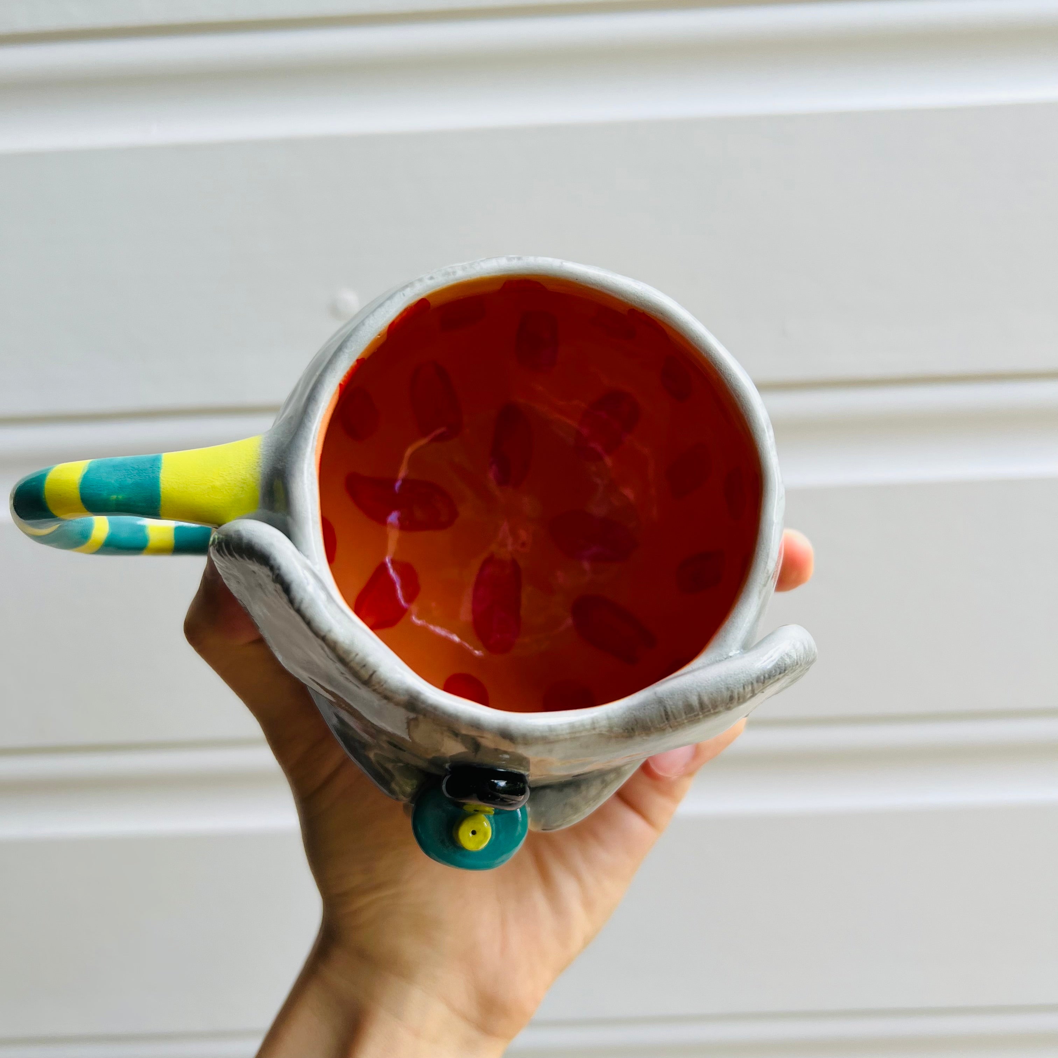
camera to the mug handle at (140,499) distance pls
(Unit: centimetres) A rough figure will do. 25 centimetres
